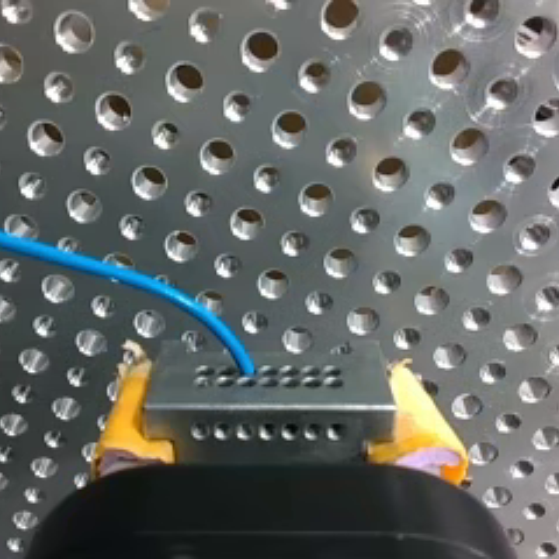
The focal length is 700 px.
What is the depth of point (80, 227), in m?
0.194
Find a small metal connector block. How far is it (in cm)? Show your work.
Location: (296, 413)
Endpoints: (145, 405), (392, 402)
Apparent span = √((392 − 145)² + (405 − 402)²) = 247 px
True span ≈ 3.9 cm
Distance = focal length × true span / apparent span = 700 × 3.9 / 247 = 11.1 cm
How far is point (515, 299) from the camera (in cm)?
19.6
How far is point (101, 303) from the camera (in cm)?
20.8
